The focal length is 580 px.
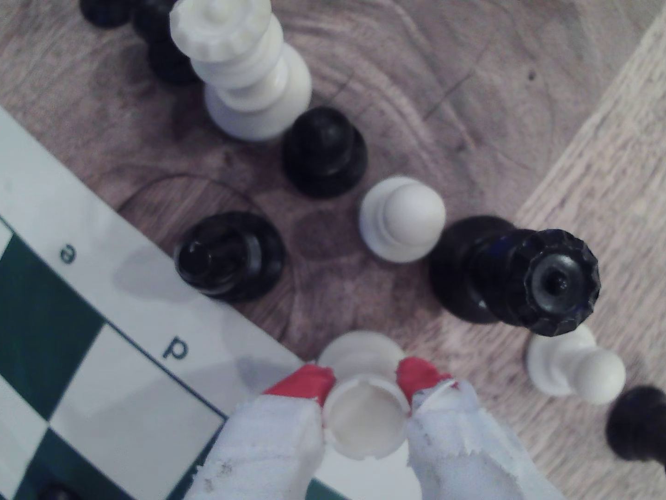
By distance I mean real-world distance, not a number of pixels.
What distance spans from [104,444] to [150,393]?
0.071 feet

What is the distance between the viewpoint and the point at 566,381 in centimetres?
11.9

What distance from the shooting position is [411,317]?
0.424 ft

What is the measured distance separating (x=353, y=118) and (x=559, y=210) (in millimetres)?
54

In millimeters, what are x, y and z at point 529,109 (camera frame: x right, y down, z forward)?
(48, -35, 128)

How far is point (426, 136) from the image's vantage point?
0.129 m

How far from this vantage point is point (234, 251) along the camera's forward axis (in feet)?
0.312

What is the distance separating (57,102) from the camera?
0.426 feet

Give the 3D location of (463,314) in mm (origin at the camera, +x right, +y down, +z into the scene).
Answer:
(29, 14, 123)

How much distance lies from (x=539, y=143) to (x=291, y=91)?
2.36 inches

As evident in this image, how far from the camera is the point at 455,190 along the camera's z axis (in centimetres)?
12.9

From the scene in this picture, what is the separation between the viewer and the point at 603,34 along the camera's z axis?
128mm

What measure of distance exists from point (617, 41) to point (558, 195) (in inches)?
1.97

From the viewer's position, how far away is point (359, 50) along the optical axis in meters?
0.129

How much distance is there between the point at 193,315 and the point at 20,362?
5.5cm

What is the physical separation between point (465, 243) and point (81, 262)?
0.298 ft

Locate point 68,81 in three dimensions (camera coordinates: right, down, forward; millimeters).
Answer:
(-70, -45, 130)

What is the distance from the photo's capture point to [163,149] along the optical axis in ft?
0.426
